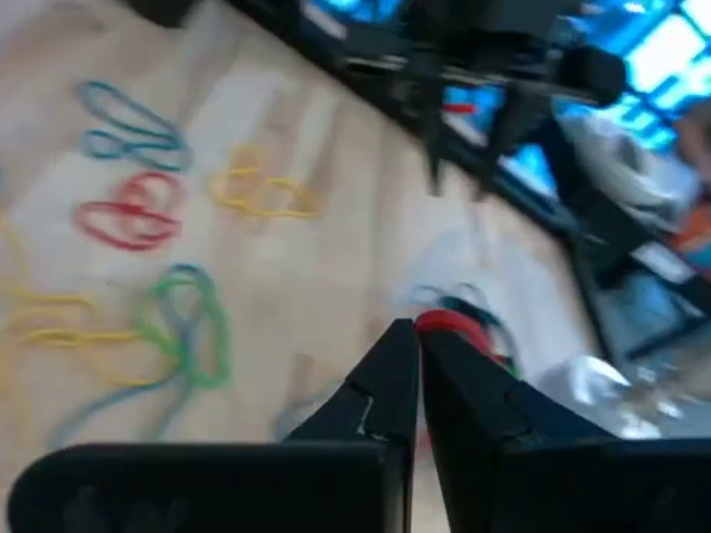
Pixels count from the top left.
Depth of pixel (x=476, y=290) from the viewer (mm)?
506
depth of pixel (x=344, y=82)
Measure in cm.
61.1
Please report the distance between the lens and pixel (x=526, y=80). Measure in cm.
30.0
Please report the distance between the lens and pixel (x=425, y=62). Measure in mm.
290
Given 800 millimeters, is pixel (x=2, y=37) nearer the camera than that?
Yes.
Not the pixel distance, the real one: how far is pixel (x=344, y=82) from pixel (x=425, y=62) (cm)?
34.3
